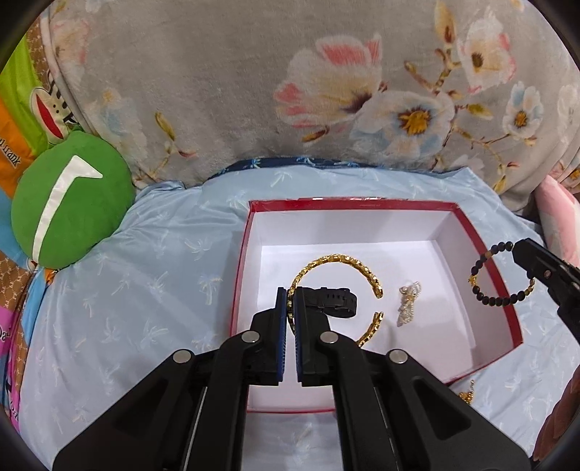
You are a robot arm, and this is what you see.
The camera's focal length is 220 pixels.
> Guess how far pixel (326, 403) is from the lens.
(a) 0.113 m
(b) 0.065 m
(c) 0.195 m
c
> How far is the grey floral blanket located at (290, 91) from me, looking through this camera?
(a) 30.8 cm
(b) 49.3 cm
a
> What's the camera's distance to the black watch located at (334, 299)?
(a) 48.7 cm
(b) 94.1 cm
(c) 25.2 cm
c
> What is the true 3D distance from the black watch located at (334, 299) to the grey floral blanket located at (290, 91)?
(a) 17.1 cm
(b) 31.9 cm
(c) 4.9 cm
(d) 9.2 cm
b
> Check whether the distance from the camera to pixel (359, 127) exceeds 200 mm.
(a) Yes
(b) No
a
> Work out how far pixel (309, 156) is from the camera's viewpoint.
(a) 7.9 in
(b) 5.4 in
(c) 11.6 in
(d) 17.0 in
d
